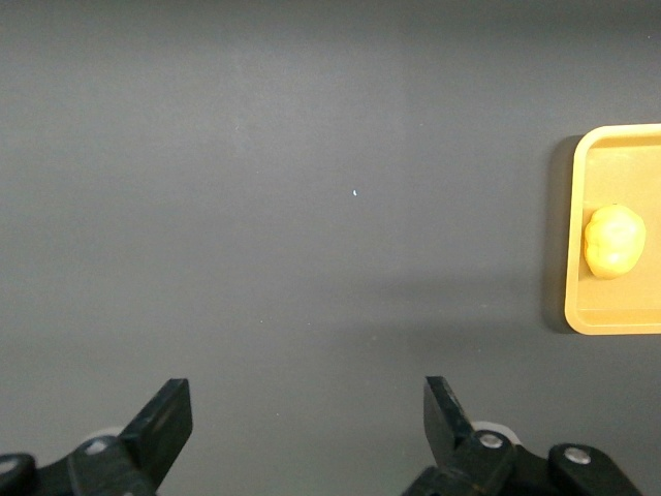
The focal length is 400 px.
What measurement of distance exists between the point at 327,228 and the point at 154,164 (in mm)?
244

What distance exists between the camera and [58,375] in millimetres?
580

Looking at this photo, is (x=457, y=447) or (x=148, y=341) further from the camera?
(x=148, y=341)

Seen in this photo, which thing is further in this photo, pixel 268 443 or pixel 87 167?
pixel 268 443

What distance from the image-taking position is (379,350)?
55.5 centimetres

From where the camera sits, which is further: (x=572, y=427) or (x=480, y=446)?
(x=572, y=427)

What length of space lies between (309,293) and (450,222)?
0.691 ft

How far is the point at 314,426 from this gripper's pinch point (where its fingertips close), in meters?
0.455

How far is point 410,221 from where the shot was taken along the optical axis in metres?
0.525

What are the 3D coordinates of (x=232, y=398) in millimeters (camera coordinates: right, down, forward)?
(-145, 210, 575)

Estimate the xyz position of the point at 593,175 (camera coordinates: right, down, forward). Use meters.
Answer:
(0.332, -0.099, 0.508)

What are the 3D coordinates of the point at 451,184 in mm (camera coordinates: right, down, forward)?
(152, -88, 516)

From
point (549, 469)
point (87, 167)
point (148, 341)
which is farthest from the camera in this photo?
point (148, 341)

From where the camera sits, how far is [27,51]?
1.666ft

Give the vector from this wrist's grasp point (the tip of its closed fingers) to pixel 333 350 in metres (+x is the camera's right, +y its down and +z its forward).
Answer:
(0.009, 0.075, 0.393)

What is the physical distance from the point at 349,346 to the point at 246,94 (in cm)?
36.0

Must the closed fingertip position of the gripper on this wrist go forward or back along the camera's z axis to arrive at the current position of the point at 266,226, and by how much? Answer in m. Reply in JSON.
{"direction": "forward", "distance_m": 0.369}

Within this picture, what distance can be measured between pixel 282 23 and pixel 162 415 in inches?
19.53

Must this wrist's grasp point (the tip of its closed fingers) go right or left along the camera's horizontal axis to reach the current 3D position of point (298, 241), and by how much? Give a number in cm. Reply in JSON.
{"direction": "left", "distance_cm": 3.6}

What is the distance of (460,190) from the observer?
20.34 inches

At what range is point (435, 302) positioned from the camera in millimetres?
541

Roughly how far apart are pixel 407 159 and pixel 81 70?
1.425 ft

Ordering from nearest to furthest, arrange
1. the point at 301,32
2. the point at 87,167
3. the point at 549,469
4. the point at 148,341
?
1. the point at 549,469
2. the point at 301,32
3. the point at 87,167
4. the point at 148,341

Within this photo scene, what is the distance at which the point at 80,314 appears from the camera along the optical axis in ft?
1.848

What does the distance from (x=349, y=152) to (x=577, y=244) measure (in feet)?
1.011

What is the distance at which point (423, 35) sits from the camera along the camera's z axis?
48.8 cm

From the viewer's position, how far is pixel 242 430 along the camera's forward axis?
0.583 meters
